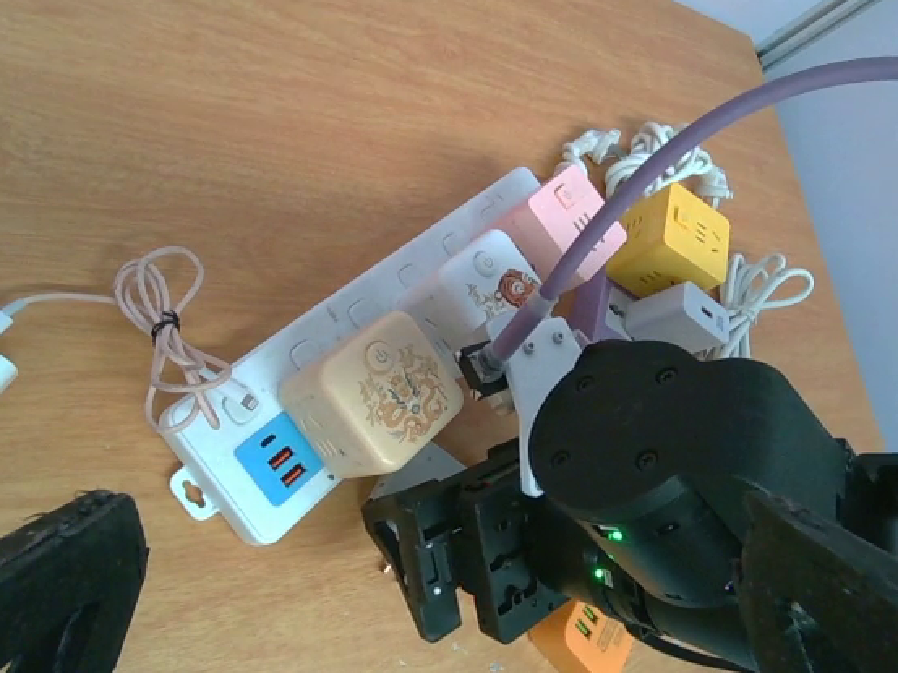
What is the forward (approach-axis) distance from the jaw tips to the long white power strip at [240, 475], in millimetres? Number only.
153
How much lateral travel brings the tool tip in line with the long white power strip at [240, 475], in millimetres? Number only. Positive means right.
-91
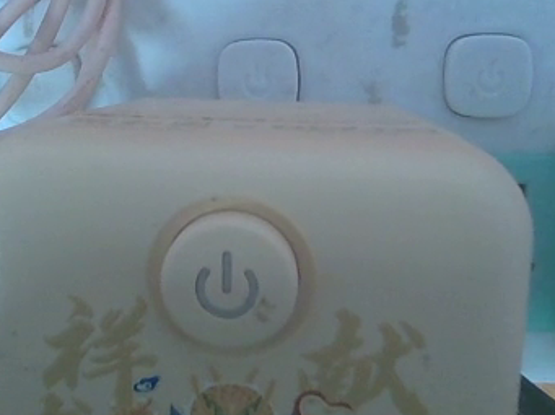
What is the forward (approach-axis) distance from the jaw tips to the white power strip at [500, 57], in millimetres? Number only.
41
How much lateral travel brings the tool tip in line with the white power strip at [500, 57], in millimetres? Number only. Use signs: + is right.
47
